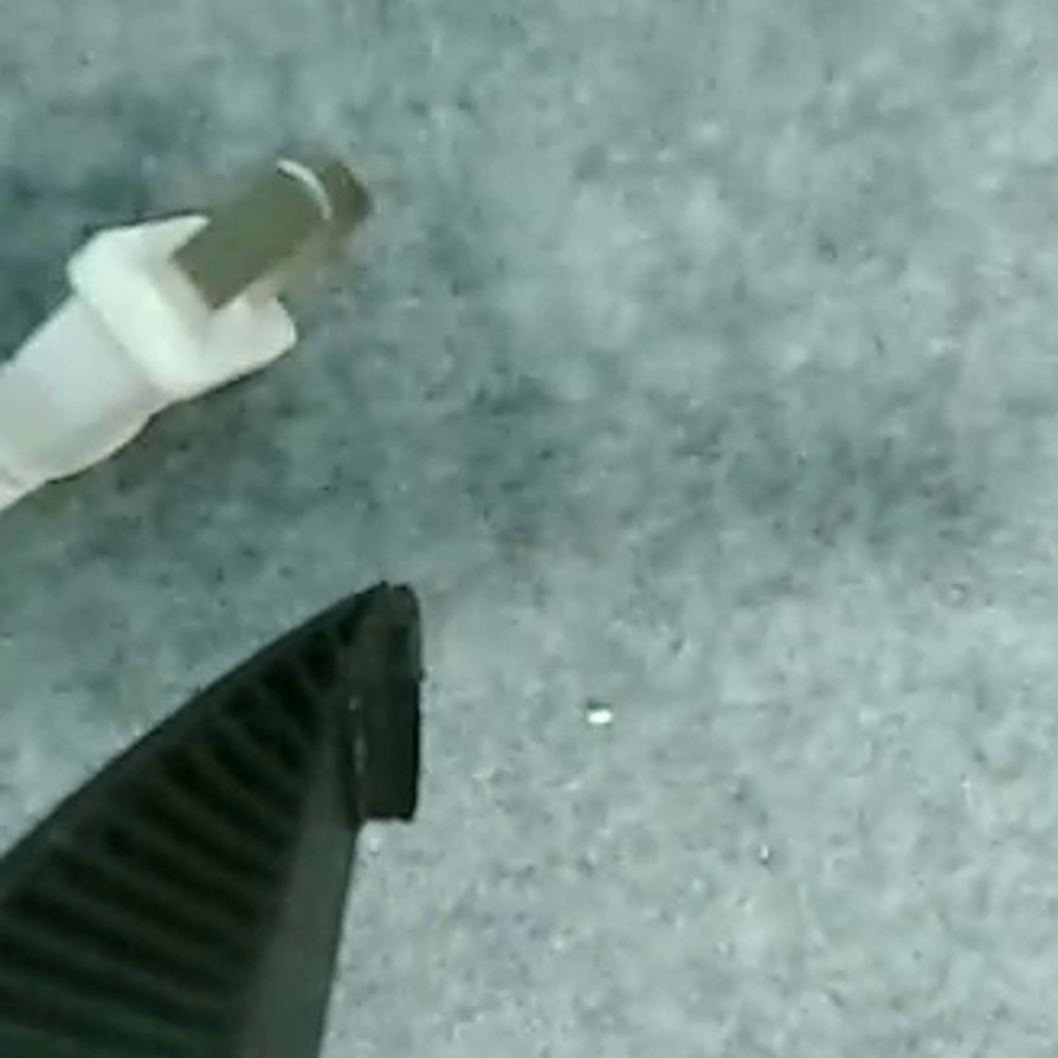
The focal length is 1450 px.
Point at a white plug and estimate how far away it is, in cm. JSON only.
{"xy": [175, 314], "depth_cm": 11.2}
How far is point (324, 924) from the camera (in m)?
0.101
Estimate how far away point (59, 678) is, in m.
0.141
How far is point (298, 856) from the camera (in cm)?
9.5
